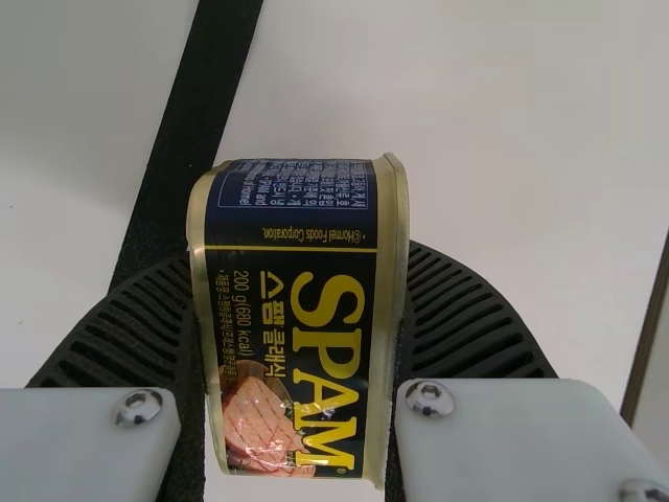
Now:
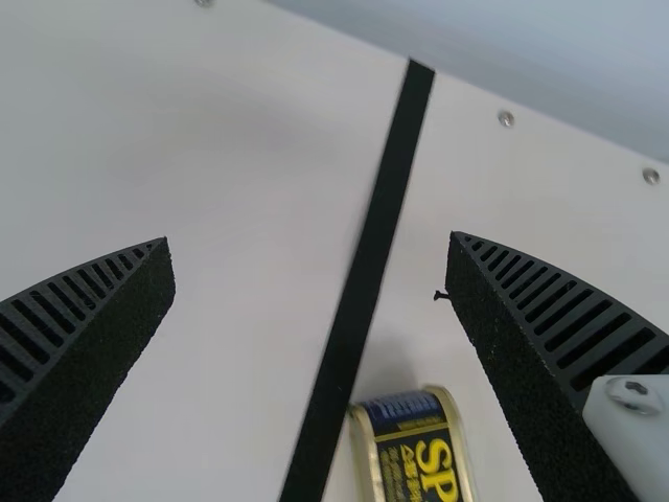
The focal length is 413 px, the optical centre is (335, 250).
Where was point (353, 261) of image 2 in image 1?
out of view
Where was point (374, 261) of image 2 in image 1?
out of view
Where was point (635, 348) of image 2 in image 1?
on the gripper
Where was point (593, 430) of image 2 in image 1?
on the gripper
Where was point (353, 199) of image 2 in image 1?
out of view
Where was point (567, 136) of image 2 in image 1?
out of view
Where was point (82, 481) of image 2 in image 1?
out of view
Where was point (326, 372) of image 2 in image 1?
[168, 148]
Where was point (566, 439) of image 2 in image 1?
on the gripper
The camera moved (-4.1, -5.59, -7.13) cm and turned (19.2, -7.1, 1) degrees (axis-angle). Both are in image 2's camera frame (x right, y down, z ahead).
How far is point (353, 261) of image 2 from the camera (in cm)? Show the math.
Match in image 1: out of view, so can't triangulate
Estimated depth ≈ 26.9 cm
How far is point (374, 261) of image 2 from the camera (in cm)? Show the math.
Match in image 1: out of view, so can't triangulate
Estimated depth ≈ 27.1 cm
